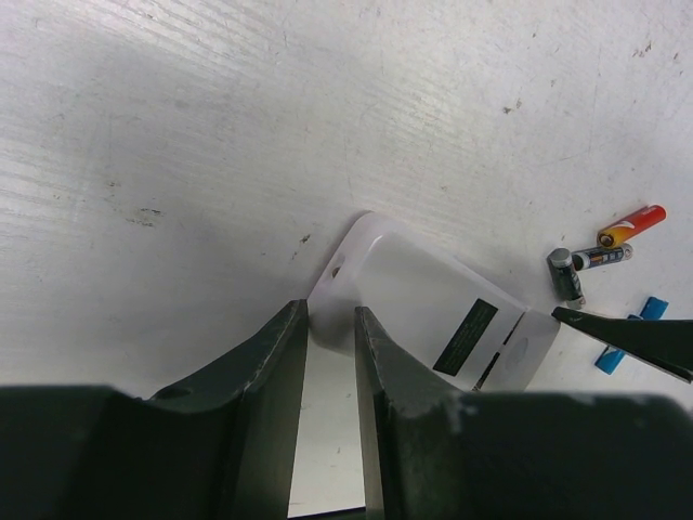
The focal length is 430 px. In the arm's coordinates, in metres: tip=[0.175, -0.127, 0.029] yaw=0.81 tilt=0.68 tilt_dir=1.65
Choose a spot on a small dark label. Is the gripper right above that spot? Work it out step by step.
Small dark label: pixel (482, 313)
Spot straight below the gripper: (327, 311)
Error right in the picture ≈ 0.072 m
Error up in the picture ≈ -0.017 m
Picture right, in the arm's axes = (cos(yaw), sin(yaw)) = (cos(0.81), sin(0.81)) = (0.689, 0.724)
Picture up, in the arm's axes = (-sin(yaw), cos(yaw)) = (-0.724, 0.689)
Move = error right × picture right + error up × picture up = 0.072 × (0.689, 0.724) + (-0.017) × (-0.724, 0.689) = (0.062, 0.040) m
New position = tip + move = (0.175, -0.127) + (0.062, 0.040) = (0.237, -0.087) m
Distance to move = √(0.062² + 0.040²) = 0.074 m
Lined up (within 0.02 m)? 0.074 ≥ 0.02, so no
